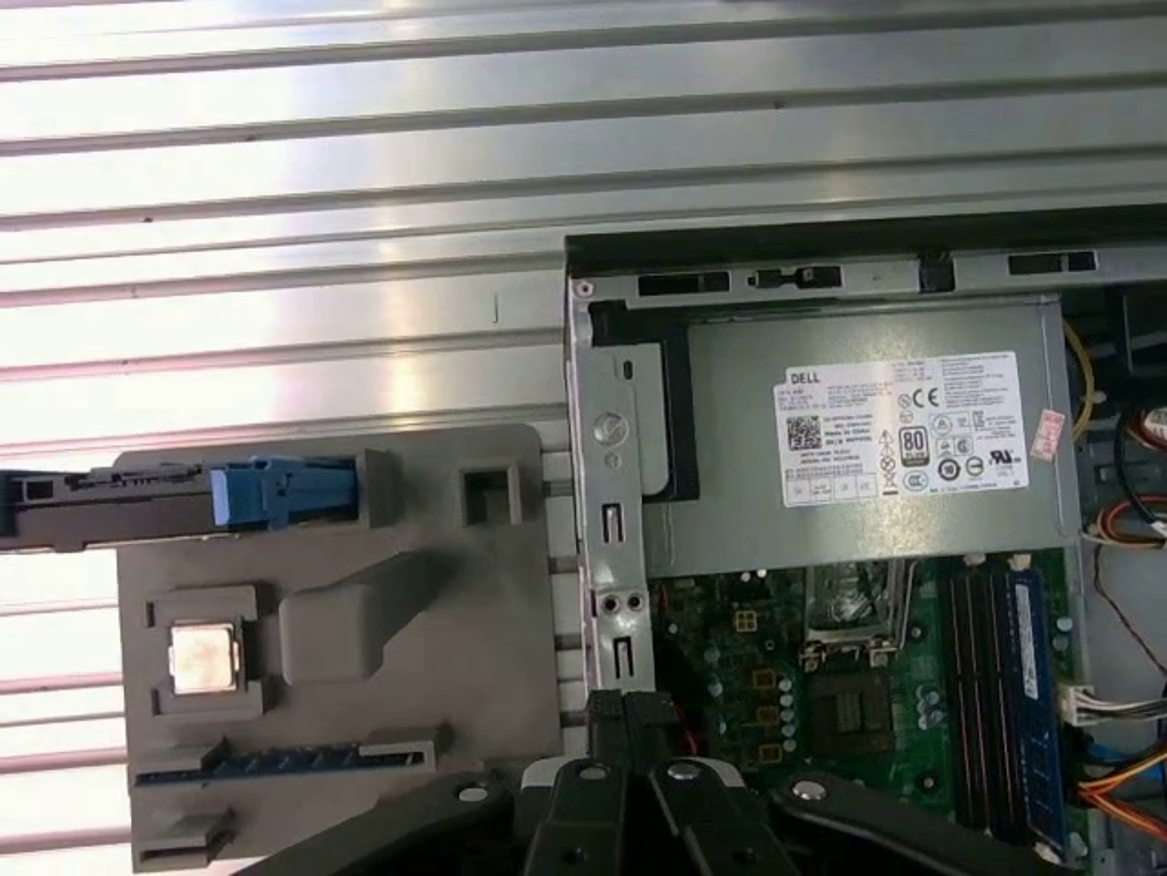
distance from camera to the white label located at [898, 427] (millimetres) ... 222
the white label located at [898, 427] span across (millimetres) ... 42
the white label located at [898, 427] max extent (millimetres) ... 76
